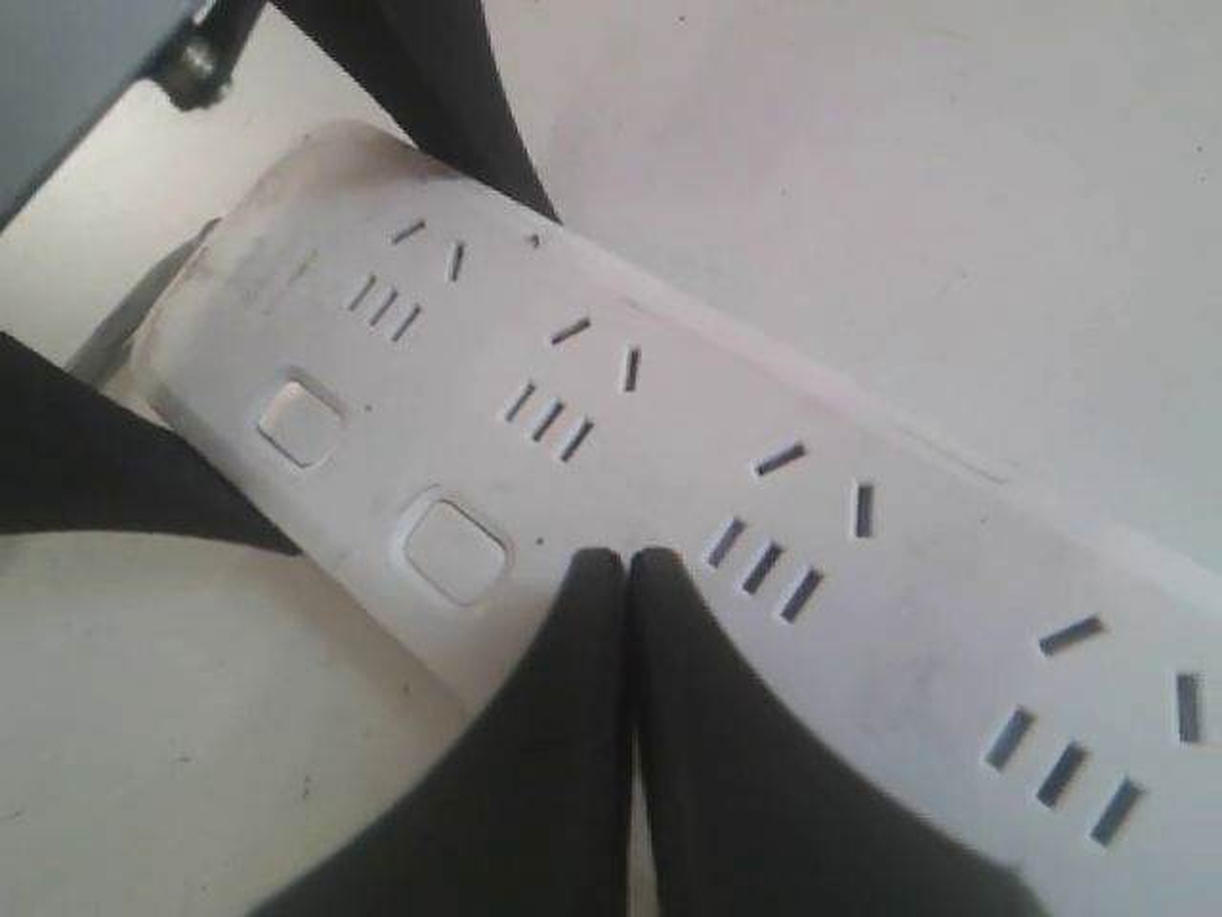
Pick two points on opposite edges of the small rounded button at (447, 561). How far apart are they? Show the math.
True size ~ 1.0 cm
Edge pixels: (429, 584), (478, 525)
Size in pixels = sqrt((478 - 429)**2 + (584 - 525)**2) = 77 px
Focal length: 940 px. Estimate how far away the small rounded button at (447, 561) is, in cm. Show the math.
Distance from the camera = focal length * true size / size in pixels = 940 * 1.0 / 77 = 12.2 cm
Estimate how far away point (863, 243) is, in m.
0.17
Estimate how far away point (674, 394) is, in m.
0.13
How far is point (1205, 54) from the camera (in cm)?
15.9
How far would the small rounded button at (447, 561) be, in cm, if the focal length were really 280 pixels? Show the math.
Distance from the camera = focal length * true size / size in pixels = 280 * 1.0 / 77 = 3.6 cm
